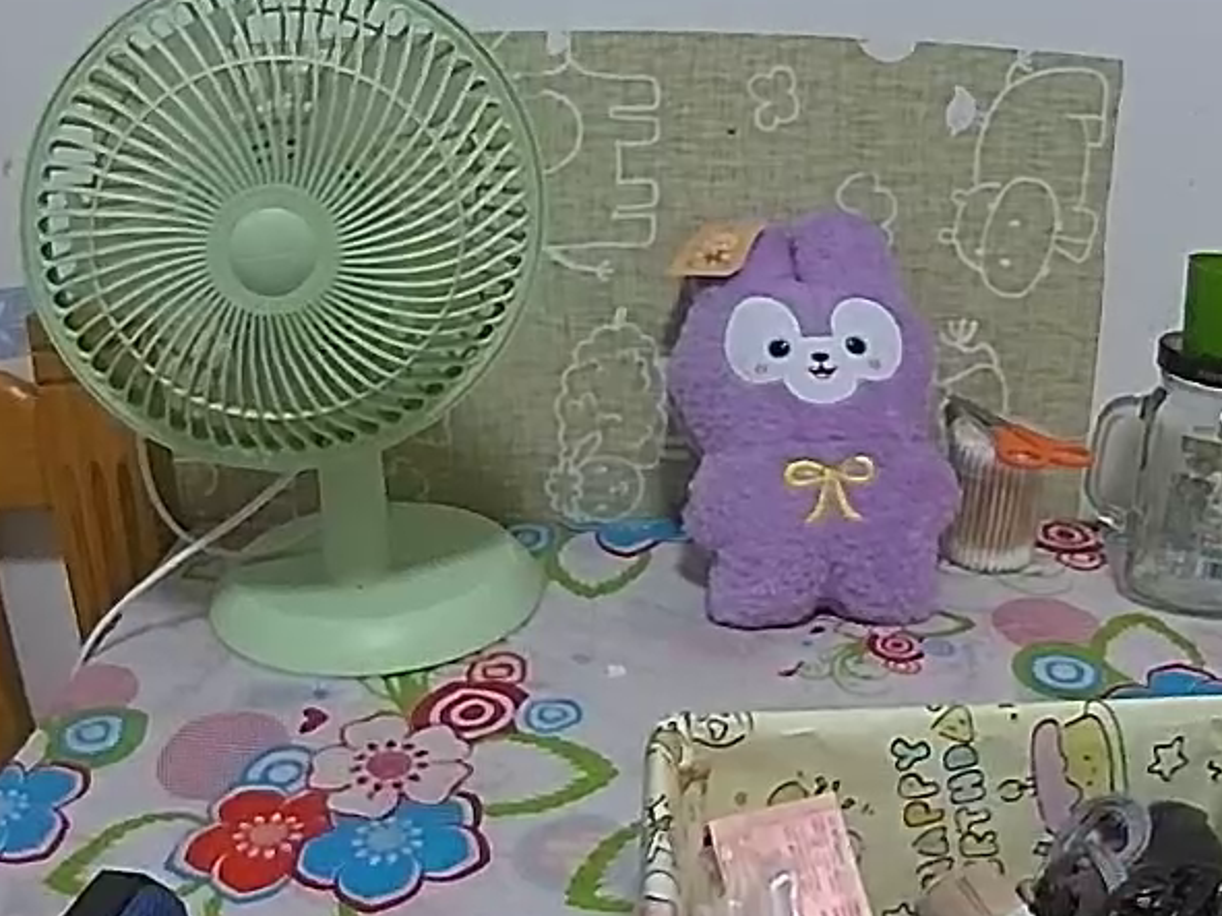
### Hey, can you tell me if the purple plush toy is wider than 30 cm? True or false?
False

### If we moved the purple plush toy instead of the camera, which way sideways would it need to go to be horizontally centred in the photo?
left

